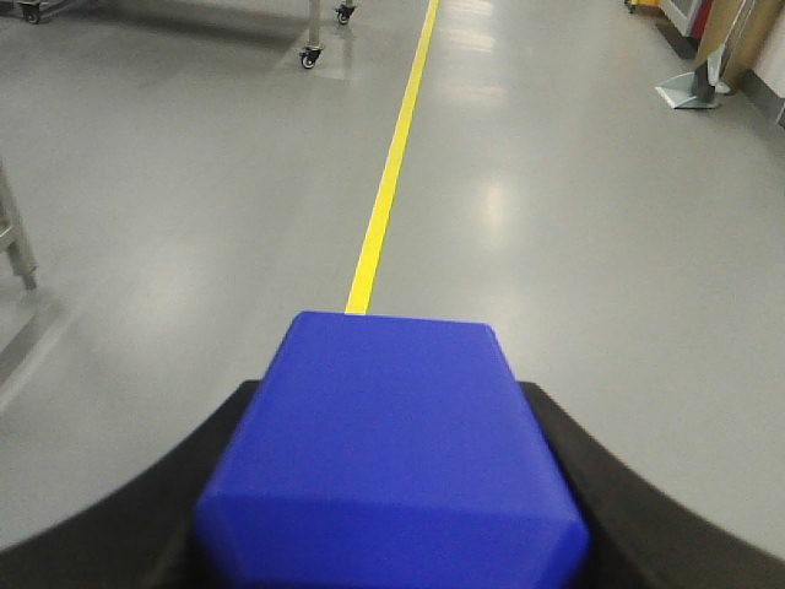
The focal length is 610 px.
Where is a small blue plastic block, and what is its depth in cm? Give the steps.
Location: (388, 463)
Endpoints: (227, 450), (548, 450)
Apparent size = 548 - 227 = 321 px
Actual size ≈ 4.6 cm
Distance from the camera = focal length · actual size / apparent size = 610 · 4.6 / 321 = 8.7 cm
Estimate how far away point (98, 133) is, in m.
2.189
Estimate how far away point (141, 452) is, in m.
1.214
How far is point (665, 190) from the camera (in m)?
2.284
